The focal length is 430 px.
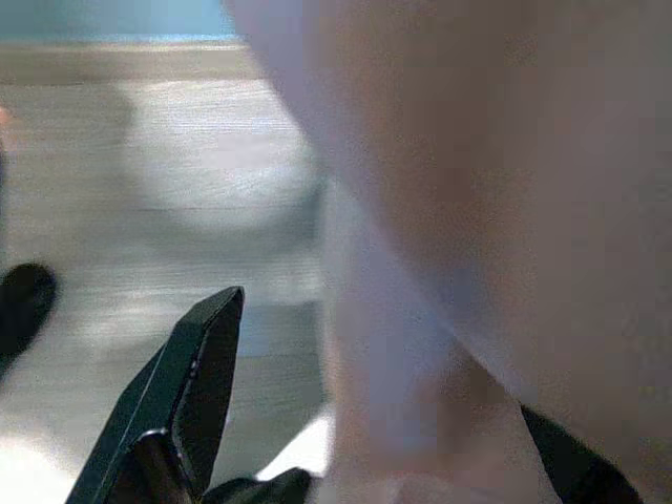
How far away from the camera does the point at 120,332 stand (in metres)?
0.479

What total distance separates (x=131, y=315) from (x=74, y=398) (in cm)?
10.8

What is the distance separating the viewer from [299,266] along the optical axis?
494 millimetres

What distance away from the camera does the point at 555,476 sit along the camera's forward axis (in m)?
0.073

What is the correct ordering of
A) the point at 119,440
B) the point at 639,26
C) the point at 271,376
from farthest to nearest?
1. the point at 271,376
2. the point at 639,26
3. the point at 119,440

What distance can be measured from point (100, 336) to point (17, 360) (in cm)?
9.3

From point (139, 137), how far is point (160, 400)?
51.9 centimetres

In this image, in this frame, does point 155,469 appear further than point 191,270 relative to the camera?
No

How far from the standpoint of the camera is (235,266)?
49.3 cm

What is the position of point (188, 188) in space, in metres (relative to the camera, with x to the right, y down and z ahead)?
(-0.178, -0.071, 0.507)

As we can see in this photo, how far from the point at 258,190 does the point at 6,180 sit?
0.301m

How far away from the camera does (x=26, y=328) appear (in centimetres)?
47.6

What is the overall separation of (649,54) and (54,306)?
56.3cm

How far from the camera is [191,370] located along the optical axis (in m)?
0.077

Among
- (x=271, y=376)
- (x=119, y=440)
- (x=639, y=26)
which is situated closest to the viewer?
(x=119, y=440)

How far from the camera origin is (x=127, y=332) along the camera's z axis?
0.479 meters

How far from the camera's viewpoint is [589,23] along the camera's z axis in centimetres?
9.6

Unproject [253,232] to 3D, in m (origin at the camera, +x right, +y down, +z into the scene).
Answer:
(-0.098, -0.018, 0.500)

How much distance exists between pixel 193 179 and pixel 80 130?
0.155m

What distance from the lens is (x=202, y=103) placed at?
52.3cm

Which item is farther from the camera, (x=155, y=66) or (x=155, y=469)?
(x=155, y=66)

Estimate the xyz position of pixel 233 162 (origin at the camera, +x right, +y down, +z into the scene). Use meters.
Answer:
(-0.125, -0.104, 0.513)
